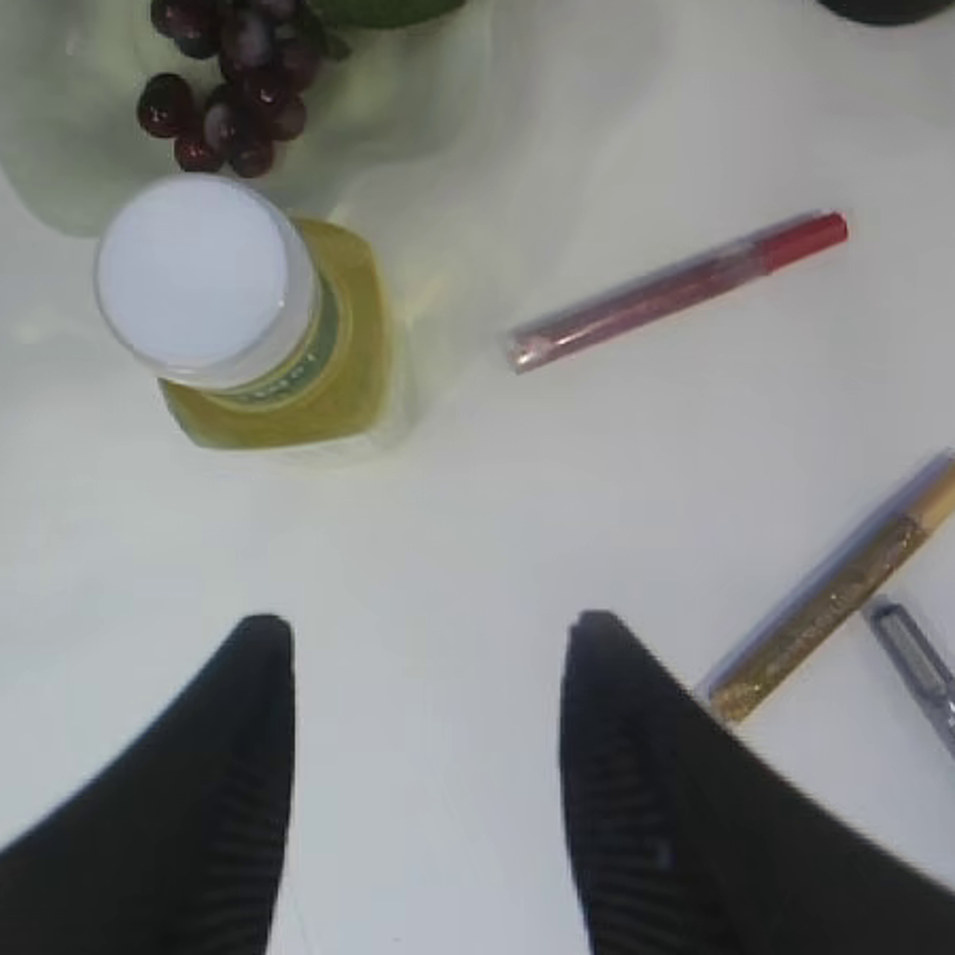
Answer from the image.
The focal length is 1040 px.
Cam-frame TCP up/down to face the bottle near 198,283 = up
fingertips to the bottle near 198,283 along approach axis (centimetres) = 9.1
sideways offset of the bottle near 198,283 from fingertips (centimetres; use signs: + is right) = -4.2
